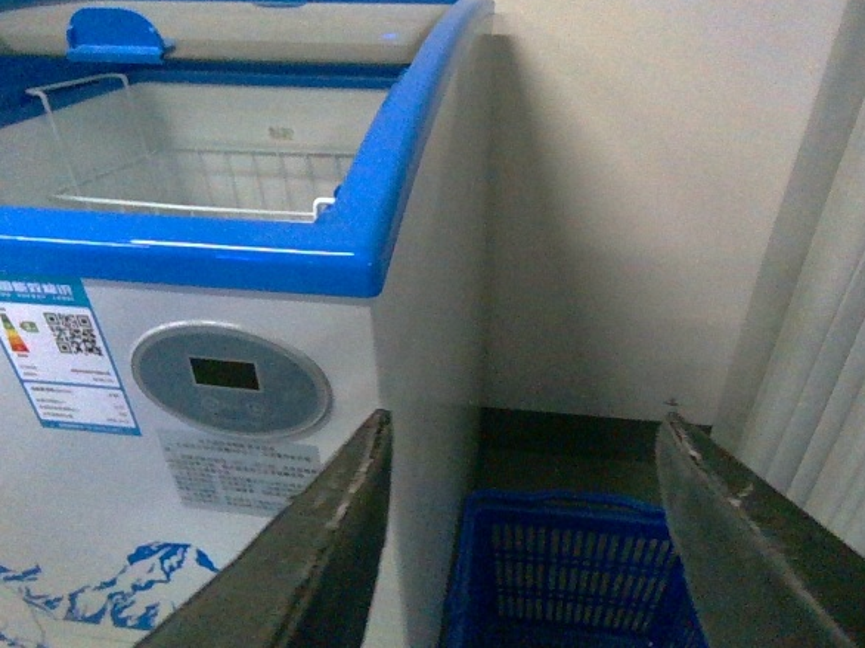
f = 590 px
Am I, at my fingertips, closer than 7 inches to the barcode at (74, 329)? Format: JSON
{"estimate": false}
